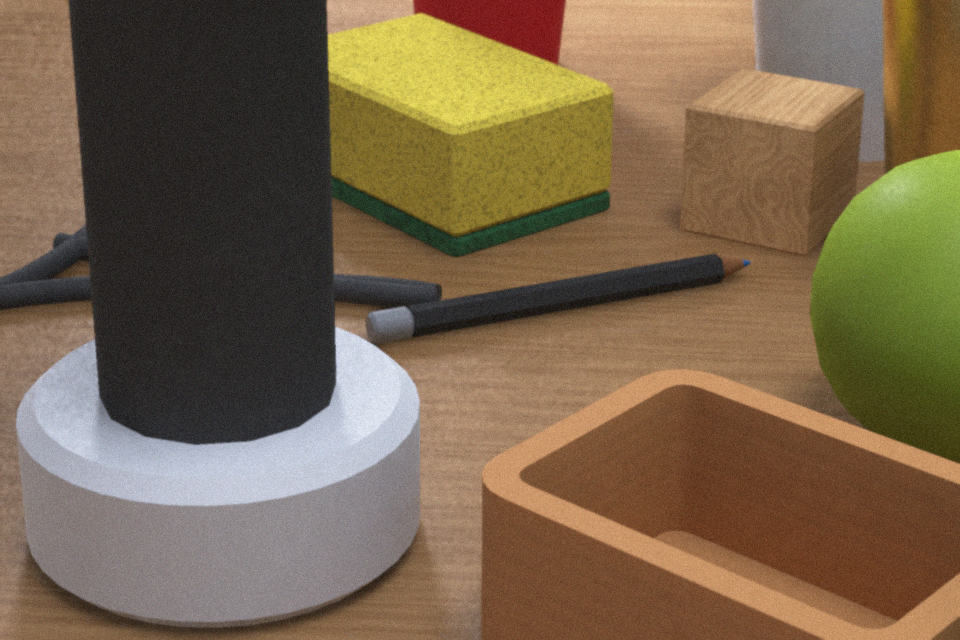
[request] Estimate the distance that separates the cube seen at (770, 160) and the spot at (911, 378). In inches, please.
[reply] The direct distance between the cube seen at (770, 160) and the spot at (911, 378) works out to 5.9 inches.
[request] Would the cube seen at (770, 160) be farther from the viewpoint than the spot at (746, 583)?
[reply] yep
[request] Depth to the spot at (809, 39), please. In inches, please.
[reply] The image puts the spot at (809, 39) at a depth of 26.3 inches.
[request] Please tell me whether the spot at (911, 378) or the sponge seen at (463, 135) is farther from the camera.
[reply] Between the spot at (911, 378) and the sponge seen at (463, 135), the more distant from the lens is the sponge seen at (463, 135).
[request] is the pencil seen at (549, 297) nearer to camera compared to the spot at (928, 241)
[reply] nope
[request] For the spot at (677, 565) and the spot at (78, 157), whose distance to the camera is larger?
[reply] Of the spot at (677, 565) and the spot at (78, 157), the more remote from the camera is the spot at (78, 157).
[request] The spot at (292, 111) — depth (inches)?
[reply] The image puts the spot at (292, 111) at a depth of 16.5 inches.
